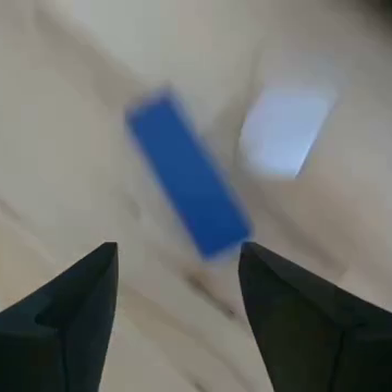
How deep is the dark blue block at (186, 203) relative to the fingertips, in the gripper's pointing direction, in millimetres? 49
